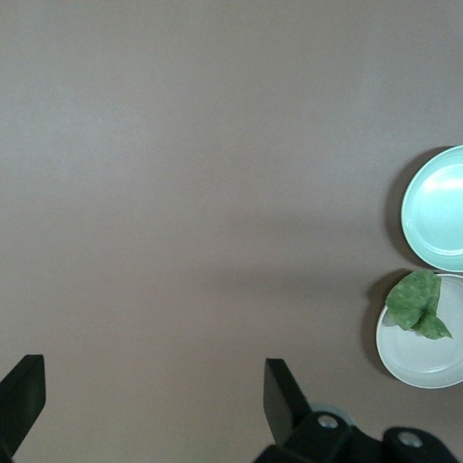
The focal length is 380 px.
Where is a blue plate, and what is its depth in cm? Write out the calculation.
Location: (442, 214)
Endpoints: (442, 152), (442, 269)
Apparent size = 269 - 152 = 117 px
Physical size ~ 18.2 cm
Depth = focal length * physical size / apparent size = 380 * 18.2 / 117 = 59.1 cm
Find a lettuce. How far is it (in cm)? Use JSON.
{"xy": [412, 301], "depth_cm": 57.7}
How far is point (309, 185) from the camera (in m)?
0.59
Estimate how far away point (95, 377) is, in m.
0.65
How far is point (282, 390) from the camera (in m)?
0.12
